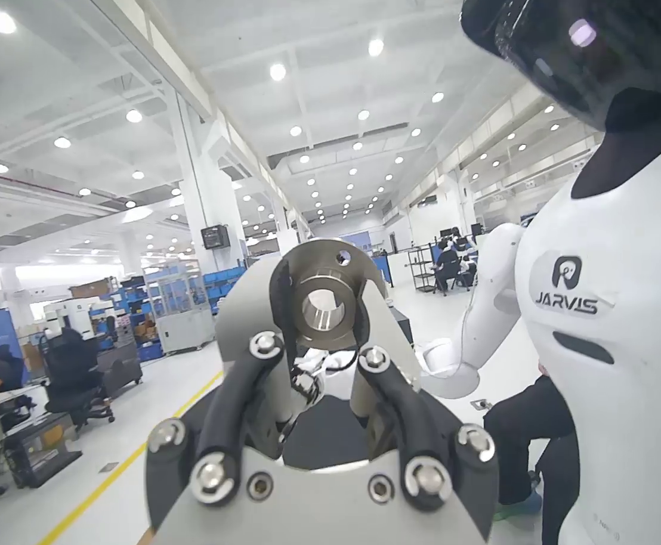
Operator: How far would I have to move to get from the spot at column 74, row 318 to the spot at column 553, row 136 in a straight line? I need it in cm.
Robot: 1019 centimeters
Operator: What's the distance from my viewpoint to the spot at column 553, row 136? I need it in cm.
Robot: 694 centimeters
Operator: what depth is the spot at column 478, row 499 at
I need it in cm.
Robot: 6 centimeters
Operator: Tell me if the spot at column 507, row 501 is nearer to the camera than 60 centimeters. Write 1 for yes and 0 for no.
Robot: 0
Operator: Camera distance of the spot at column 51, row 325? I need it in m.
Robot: 3.27 meters
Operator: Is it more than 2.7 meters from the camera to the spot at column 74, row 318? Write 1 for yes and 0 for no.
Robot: 1
